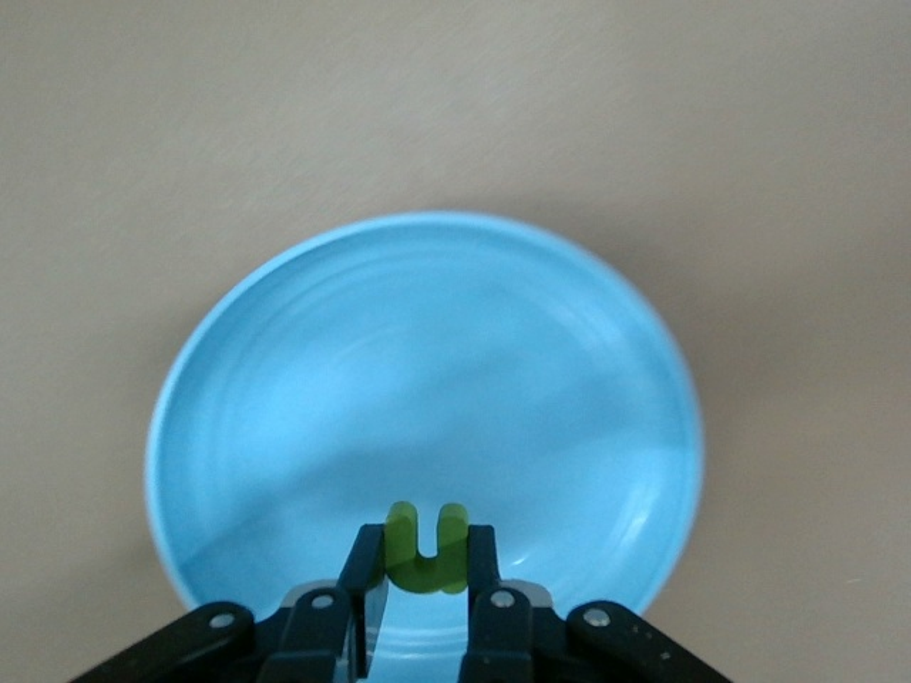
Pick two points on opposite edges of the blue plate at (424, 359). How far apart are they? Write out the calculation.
Real size ≈ 18.8 cm
Opposite edges: (155, 416), (697, 411)
Apparent size = √((697 - 155)² + (416 - 411)²) = 542 px
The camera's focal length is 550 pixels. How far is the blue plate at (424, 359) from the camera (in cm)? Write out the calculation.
Depth = focal length × real size / apparent size = 550 × 18.8 / 542 = 19.1 cm
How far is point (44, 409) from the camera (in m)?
0.200
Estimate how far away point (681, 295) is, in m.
0.216
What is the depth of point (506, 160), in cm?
19.7
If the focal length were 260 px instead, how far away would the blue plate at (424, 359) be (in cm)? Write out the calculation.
Depth = focal length × real size / apparent size = 260 × 18.8 / 542 = 9.0 cm
